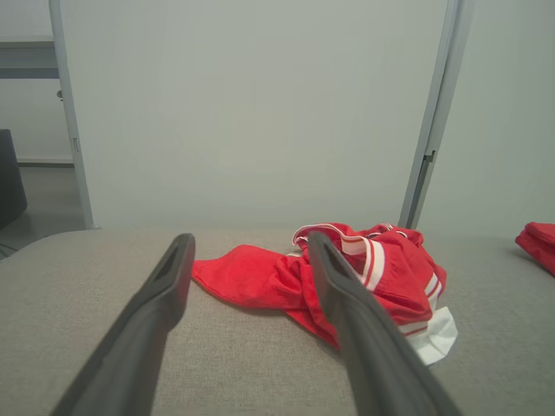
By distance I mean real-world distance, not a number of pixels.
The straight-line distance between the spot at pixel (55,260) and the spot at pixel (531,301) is 26.6 inches.
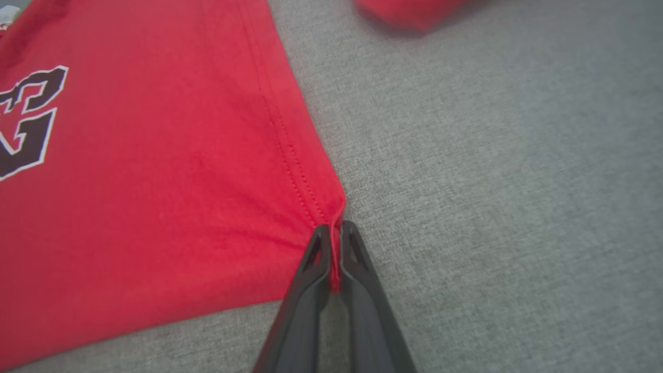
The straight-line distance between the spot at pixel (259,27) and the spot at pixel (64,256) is 5.8 inches.
